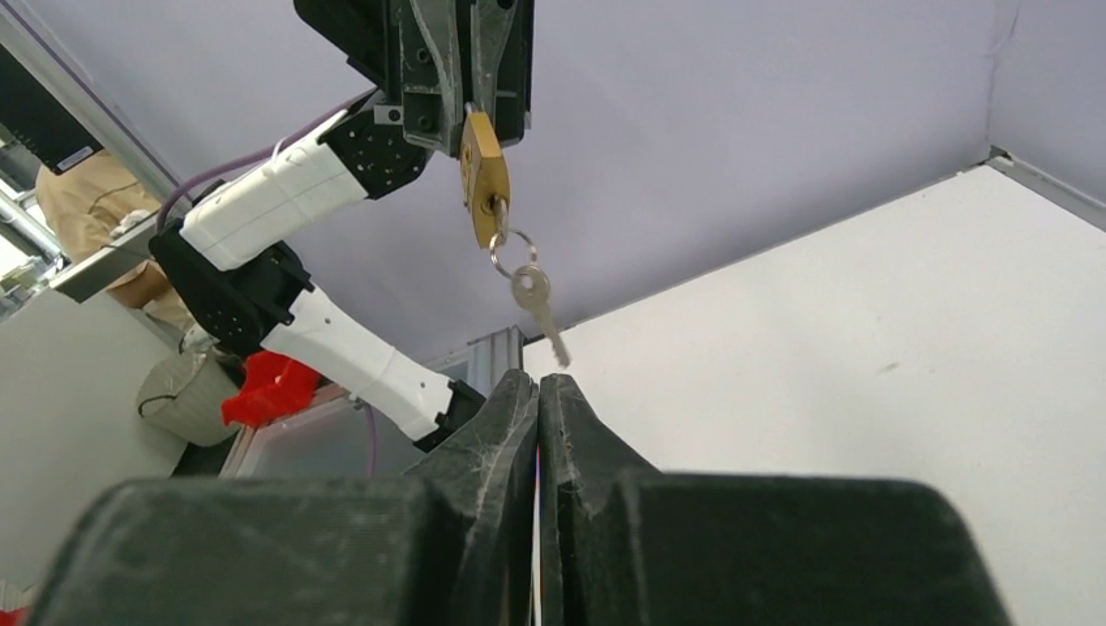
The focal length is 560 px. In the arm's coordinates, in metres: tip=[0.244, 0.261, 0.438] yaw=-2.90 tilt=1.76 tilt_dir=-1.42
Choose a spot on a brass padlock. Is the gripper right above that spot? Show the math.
Brass padlock: pixel (485, 181)
Spot straight below the gripper: below the picture
Gap right in the picture ≈ -0.005 m
Gap up in the picture ≈ 0.062 m
Picture right, in the arm's axes = (cos(yaw), sin(yaw)) = (cos(-2.90), sin(-2.90)) = (-0.971, -0.239)
Picture up, in the arm's axes = (-sin(yaw), cos(yaw)) = (0.239, -0.971)
Move = gap right × picture right + gap up × picture up = -0.005 × (-0.971, -0.239) + 0.062 × (0.239, -0.971) = (0.020, -0.059) m
Goal = tip + move = (0.244, 0.261) + (0.020, -0.059) = (0.264, 0.202) m
Length of the move = √(0.020² + (-0.059)²) = 0.062 m
Lined up (within 0.02 m)? 0.062 ≥ 0.02, so no
